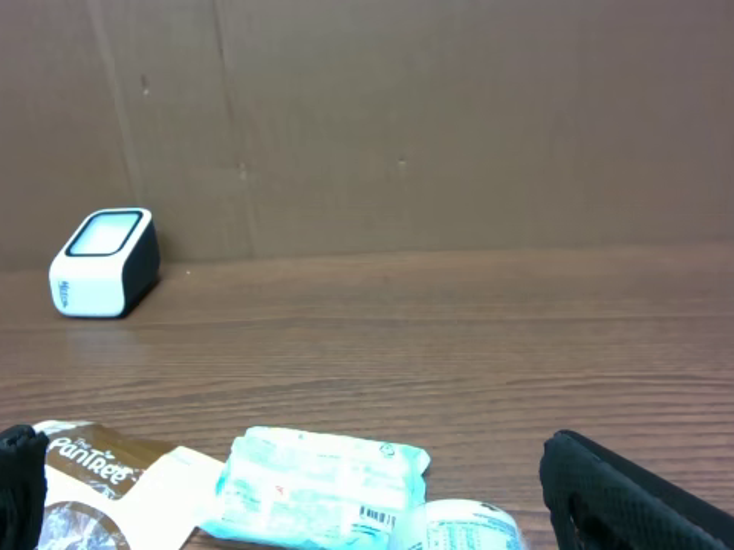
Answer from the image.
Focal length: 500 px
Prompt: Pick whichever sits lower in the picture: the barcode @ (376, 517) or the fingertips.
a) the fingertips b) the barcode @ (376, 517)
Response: b) the barcode @ (376, 517)

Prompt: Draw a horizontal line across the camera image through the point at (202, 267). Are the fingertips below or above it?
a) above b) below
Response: b) below

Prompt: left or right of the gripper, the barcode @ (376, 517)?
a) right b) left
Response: a) right

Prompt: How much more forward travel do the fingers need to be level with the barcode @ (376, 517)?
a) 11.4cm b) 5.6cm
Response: a) 11.4cm

